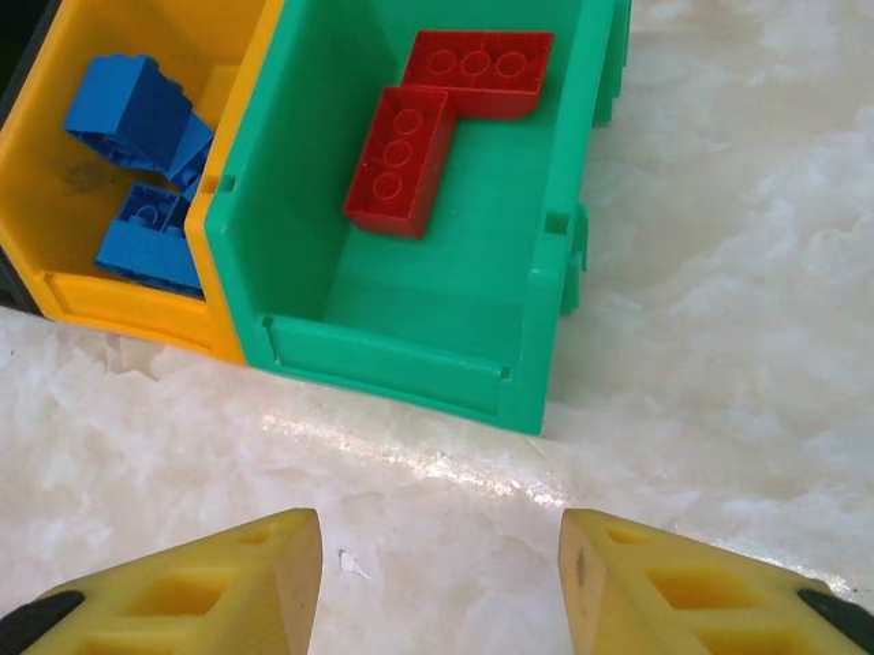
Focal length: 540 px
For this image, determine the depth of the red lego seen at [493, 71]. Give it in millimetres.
235mm.
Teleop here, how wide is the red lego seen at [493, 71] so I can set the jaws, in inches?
1.4in.
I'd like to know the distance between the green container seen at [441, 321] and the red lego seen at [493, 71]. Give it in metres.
0.113m.
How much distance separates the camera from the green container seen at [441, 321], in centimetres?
23.3cm.
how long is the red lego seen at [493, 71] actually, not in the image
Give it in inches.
2.5in.
